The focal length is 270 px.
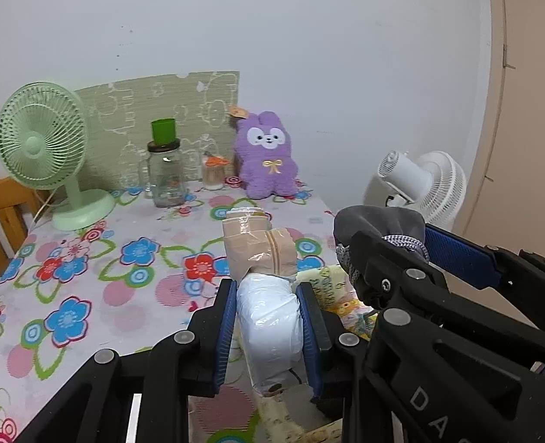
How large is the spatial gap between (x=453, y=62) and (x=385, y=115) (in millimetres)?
417

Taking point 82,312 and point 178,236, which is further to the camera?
point 178,236

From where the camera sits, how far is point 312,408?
0.687 feet

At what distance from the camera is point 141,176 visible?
0.640 m

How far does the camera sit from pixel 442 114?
80.7cm

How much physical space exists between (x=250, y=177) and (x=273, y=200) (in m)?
0.072

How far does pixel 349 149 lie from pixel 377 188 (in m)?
0.208

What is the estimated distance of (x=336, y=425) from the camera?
132mm

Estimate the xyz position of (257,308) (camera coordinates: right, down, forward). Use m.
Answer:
(-0.006, 0.035, 0.104)

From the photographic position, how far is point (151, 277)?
0.375m

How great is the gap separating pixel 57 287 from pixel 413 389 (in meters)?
0.481

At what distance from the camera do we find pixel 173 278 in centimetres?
37.7

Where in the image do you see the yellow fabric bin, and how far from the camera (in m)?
(322,436), 0.125 m

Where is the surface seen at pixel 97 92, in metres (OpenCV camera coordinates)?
(-0.423, -0.315, 0.489)

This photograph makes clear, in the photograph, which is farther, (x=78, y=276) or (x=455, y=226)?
(x=455, y=226)

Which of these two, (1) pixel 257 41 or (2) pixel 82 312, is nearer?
(2) pixel 82 312

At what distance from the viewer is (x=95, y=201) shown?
0.524 m

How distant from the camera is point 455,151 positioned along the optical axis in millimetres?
917
